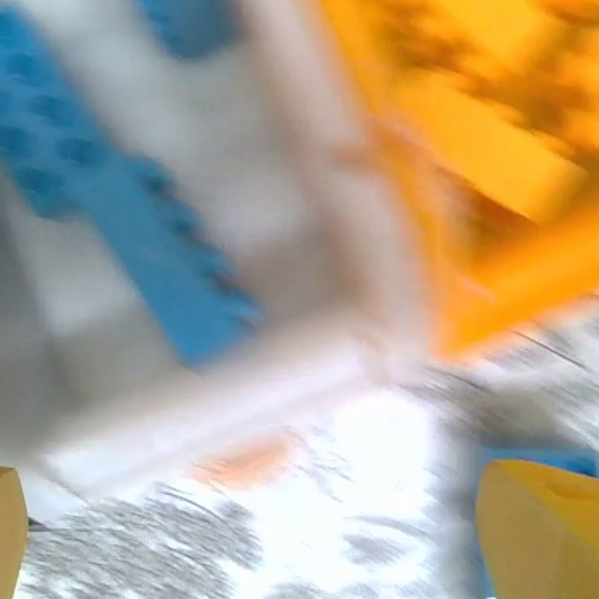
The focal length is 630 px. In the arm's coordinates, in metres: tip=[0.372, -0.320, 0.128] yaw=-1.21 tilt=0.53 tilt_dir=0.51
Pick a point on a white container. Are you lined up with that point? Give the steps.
White container: at (4, 343)
Spot straight below the gripper: (272, 411)
Error right in the picture ≈ -0.076 m
Error up in the picture ≈ 0.019 m
Picture right, in the arm's axes = (cos(yaw), sin(yaw)) = (cos(-1.21), sin(-1.21)) = (0.353, -0.936)
Picture up, in the arm's axes = (-sin(yaw), cos(yaw)) = (0.936, 0.353)
Move = error right × picture right + error up × picture up = -0.076 × (0.353, -0.936) + 0.019 × (0.936, 0.353) = (-0.009, 0.078) m
New position = tip + move = (0.372, -0.320) + (-0.009, 0.078) = (0.363, -0.242) m
Distance to move = √((-0.009)² + 0.078²) = 0.079 m
Lined up (within 0.02 m)? 0.079 ≥ 0.02, so no
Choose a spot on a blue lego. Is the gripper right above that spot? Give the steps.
Blue lego: at (53, 149)
Spot straight below the gripper: (272, 411)
Error right in the picture ≈ -0.064 m
Error up in the picture ≈ 0.075 m
Picture right, in the arm's axes = (cos(yaw), sin(yaw)) = (cos(-1.21), sin(-1.21)) = (0.353, -0.936)
Picture up, in the arm's axes = (-sin(yaw), cos(yaw)) = (0.936, 0.353)
Move = error right × picture right + error up × picture up = -0.064 × (0.353, -0.936) + 0.075 × (0.936, 0.353) = (0.048, 0.086) m
New position = tip + move = (0.372, -0.320) + (0.048, 0.086) = (0.420, -0.234) m
Distance to move = √(0.048² + 0.086²) = 0.098 m
Lined up (within 0.02 m)? 0.098 ≥ 0.02, so no
